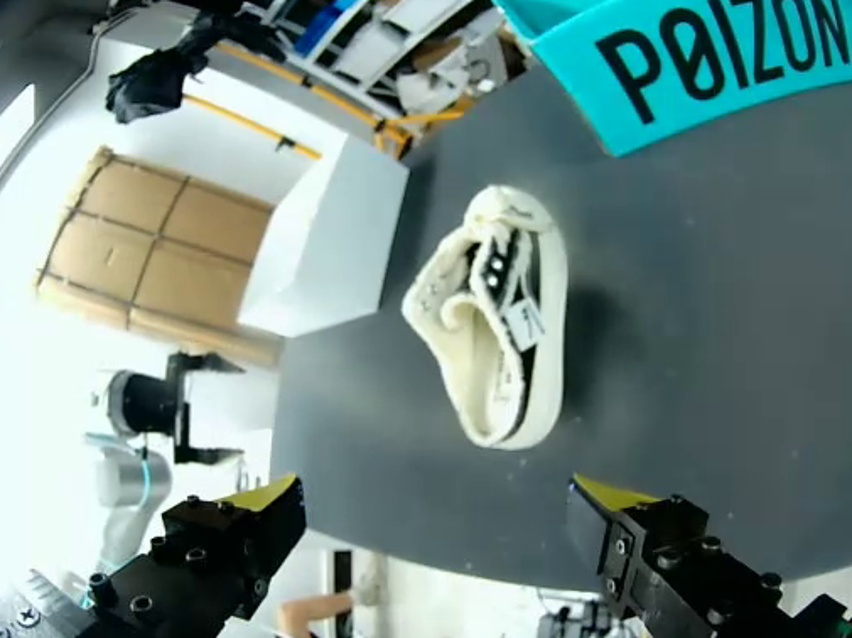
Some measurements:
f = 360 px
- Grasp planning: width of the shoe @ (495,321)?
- 5.3 in
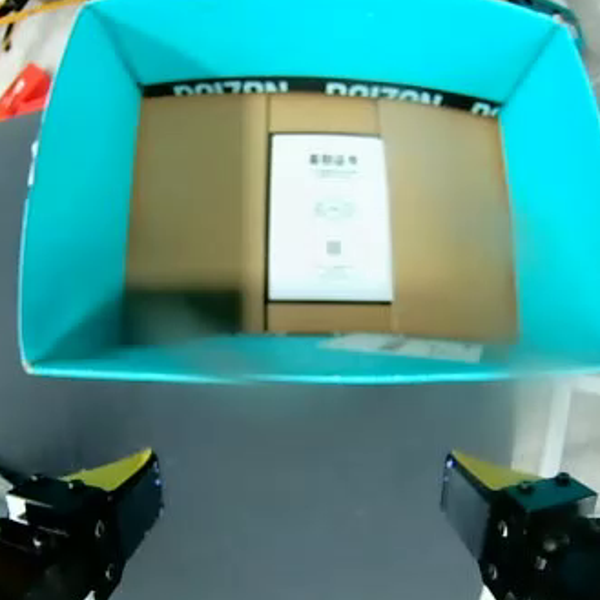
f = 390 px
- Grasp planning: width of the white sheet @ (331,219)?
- 4.4 in
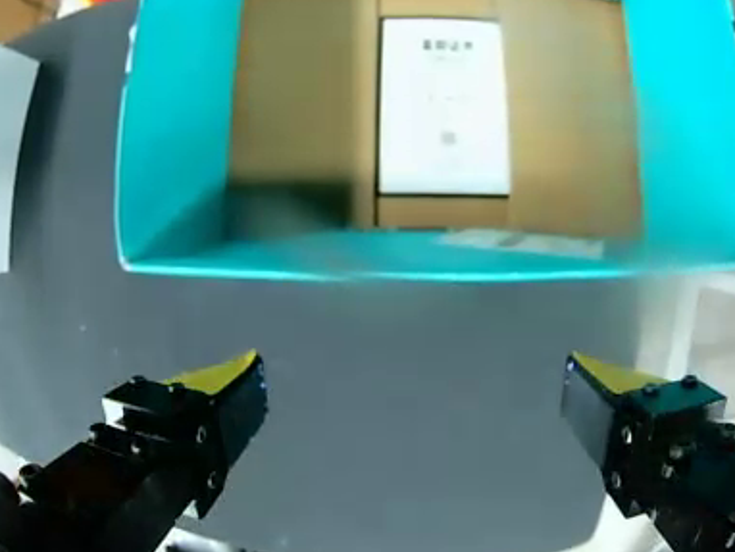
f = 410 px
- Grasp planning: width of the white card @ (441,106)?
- 4.4 in
